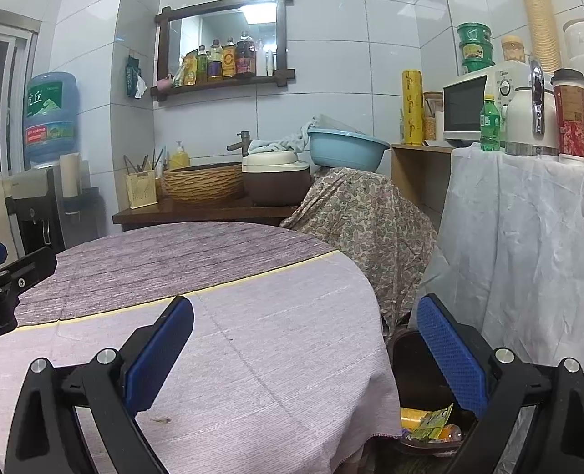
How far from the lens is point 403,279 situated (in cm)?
103.1

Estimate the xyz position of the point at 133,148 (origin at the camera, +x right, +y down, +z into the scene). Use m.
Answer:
(-0.767, -0.411, 1.139)

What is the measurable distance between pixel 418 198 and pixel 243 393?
1396 mm

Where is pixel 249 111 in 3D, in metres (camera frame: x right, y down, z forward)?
(-0.217, -0.625, 1.290)

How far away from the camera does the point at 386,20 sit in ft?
3.580

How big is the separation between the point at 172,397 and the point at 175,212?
86.9 cm

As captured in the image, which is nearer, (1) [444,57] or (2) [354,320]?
(2) [354,320]

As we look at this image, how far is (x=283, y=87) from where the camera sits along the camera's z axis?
1.248 metres

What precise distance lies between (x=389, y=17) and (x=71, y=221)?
71.38 inches

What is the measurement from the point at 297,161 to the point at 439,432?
94.7 cm

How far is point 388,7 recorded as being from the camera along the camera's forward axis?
1.060 meters

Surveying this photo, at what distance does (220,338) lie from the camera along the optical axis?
0.320 meters

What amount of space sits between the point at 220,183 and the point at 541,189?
995 millimetres

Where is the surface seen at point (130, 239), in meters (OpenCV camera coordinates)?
(-0.432, 0.014, 0.662)

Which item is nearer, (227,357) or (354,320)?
(227,357)

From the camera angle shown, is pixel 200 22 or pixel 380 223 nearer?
pixel 380 223

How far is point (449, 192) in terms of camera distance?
0.729m

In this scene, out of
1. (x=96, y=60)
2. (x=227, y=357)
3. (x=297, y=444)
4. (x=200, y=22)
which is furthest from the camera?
(x=200, y=22)

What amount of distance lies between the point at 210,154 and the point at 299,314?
120.3cm

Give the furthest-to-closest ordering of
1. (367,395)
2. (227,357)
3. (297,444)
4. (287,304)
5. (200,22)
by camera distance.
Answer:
(200,22) > (287,304) > (227,357) > (367,395) > (297,444)

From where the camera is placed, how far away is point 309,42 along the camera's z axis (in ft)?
3.817

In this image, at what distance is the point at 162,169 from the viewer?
131.4 cm

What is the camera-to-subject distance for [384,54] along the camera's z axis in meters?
1.162
